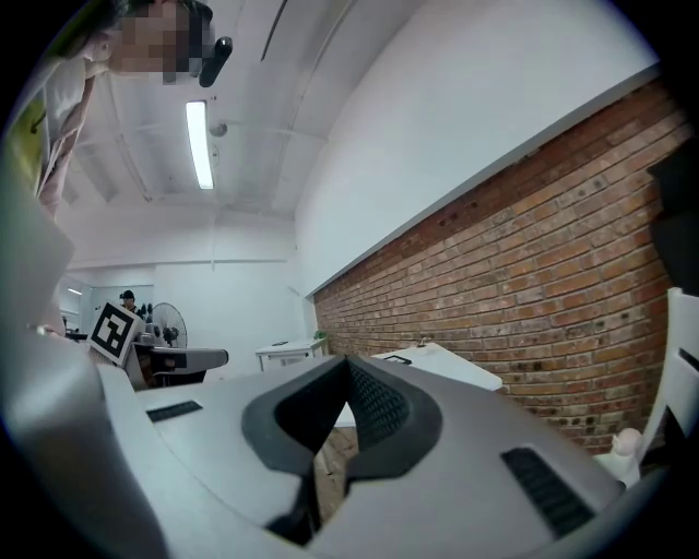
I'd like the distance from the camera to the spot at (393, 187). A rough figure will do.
88 cm

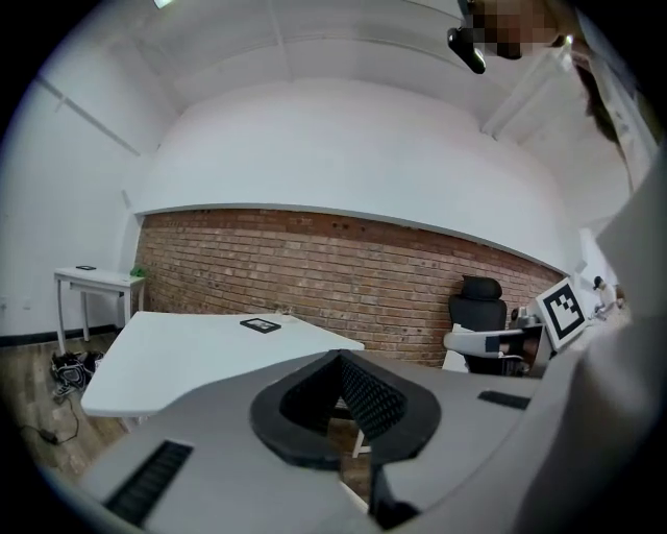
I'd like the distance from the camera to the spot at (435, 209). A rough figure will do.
89 cm

